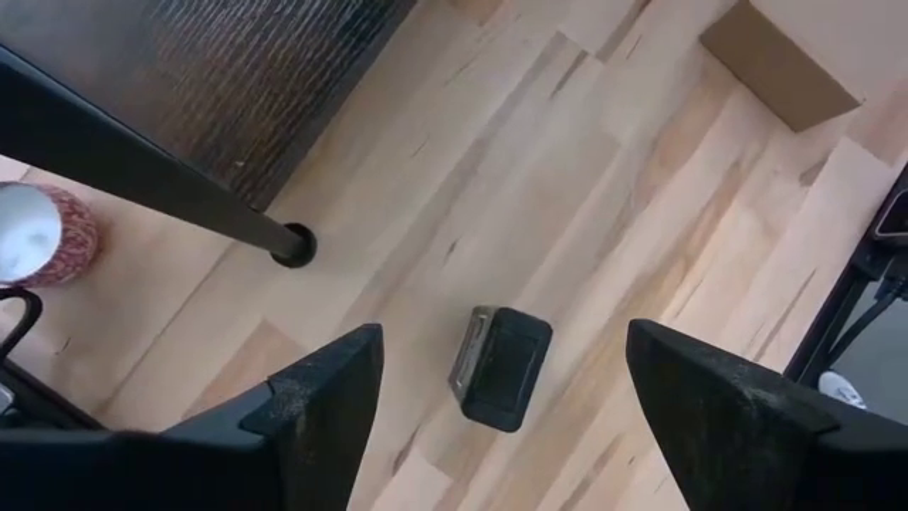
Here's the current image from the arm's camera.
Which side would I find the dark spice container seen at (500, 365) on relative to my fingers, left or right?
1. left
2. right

2

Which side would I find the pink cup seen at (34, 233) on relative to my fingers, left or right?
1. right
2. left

2

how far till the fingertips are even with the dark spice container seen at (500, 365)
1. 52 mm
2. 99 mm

2

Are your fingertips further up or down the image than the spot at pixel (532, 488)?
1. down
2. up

2

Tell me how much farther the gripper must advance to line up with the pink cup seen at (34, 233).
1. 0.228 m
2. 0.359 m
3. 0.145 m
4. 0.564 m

3

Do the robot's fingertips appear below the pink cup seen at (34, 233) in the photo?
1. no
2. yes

2

